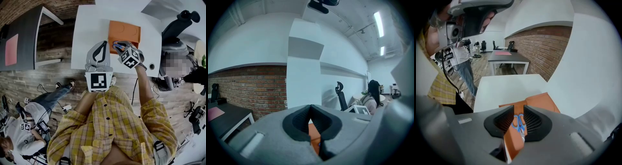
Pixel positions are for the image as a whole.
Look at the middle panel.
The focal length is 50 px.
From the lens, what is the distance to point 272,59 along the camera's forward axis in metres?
0.47

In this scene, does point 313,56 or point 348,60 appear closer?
point 313,56

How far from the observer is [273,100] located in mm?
570

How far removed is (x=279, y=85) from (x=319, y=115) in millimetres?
710

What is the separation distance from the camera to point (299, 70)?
1.768 ft

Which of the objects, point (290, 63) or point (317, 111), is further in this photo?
point (290, 63)

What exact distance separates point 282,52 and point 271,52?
0.15 meters

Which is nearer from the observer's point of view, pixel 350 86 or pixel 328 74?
pixel 328 74

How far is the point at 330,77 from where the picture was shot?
0.96m

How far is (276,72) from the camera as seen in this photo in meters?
0.60

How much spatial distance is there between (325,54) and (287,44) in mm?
619

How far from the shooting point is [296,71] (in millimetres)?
530

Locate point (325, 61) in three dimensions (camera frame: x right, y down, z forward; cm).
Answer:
(23.0, -33.6, 72.8)

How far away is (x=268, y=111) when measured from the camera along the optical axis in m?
0.52

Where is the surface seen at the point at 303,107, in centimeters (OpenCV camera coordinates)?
(-1.5, 5.4, 9.6)

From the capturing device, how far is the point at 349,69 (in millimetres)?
1037

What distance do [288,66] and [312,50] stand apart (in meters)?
0.34
